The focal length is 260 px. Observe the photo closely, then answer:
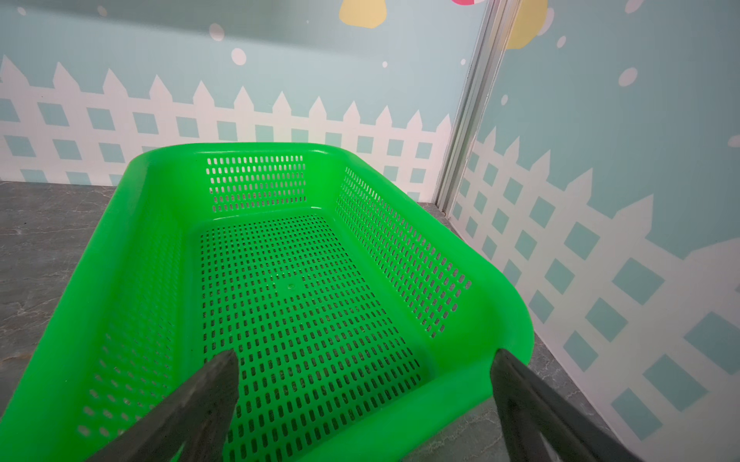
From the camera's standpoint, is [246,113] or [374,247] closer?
[374,247]

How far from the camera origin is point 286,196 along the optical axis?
0.405 metres

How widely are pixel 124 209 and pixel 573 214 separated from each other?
43.8 centimetres

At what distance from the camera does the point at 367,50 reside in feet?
1.400

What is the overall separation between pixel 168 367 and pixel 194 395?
151 millimetres

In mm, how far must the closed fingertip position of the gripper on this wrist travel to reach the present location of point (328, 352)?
153

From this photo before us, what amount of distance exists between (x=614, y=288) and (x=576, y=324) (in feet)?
0.195

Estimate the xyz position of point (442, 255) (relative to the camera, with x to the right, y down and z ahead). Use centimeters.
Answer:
(7.3, 2.9, 24.0)

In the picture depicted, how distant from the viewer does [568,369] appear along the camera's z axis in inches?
11.65

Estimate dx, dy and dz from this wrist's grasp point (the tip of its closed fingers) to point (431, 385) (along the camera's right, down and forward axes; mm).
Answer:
(36, 28, 38)

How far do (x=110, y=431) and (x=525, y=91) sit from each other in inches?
19.63

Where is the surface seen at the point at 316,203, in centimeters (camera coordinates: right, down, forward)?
(-7.8, -2.8, 42.8)

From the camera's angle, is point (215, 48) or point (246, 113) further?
point (246, 113)

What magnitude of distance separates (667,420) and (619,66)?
0.978ft

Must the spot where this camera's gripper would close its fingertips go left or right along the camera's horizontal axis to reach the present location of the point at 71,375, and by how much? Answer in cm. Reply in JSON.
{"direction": "left", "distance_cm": 12.4}

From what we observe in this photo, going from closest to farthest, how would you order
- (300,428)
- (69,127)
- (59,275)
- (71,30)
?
(300,428) < (59,275) < (71,30) < (69,127)

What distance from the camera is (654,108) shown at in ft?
0.741

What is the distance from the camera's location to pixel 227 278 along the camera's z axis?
28.4 cm

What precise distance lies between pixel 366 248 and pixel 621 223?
264 mm

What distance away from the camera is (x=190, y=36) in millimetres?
378

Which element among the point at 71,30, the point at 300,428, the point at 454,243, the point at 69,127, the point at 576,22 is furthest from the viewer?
the point at 69,127

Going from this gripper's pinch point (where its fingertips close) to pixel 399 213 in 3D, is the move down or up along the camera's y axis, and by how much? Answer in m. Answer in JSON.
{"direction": "up", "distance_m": 0.059}

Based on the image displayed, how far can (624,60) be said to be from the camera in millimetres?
249

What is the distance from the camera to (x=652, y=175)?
0.740ft

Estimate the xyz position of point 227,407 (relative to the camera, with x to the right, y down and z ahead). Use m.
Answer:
(-0.047, 0.061, 0.090)

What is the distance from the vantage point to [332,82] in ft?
1.444
